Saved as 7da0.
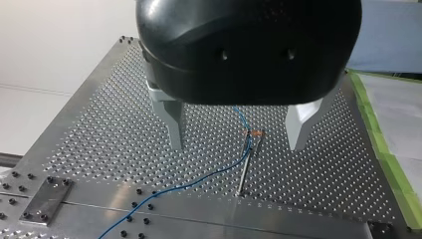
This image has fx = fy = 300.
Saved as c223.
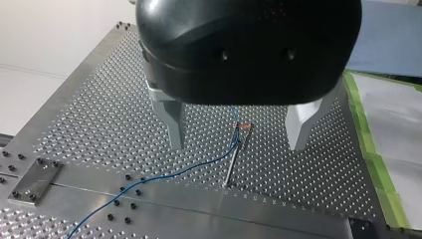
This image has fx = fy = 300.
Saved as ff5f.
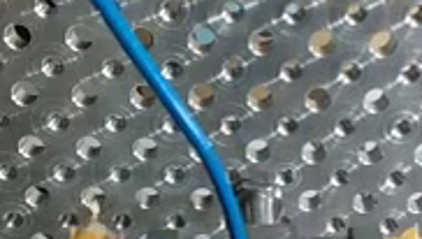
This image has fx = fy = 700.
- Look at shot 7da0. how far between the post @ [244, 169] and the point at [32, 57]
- 167.3cm
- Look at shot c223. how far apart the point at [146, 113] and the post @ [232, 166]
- 28.3cm
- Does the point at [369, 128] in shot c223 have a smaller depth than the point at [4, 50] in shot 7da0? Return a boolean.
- true
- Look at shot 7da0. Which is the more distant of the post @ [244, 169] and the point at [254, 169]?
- the point at [254, 169]
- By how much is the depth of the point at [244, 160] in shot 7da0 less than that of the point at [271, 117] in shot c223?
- 15.6cm
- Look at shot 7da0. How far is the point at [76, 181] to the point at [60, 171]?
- 4.4cm
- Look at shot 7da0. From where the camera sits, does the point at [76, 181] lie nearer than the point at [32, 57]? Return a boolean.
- true
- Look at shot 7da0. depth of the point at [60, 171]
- 60.7cm
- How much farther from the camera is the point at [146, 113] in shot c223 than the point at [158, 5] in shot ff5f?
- 52.3cm
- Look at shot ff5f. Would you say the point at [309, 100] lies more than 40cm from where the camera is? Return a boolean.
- false
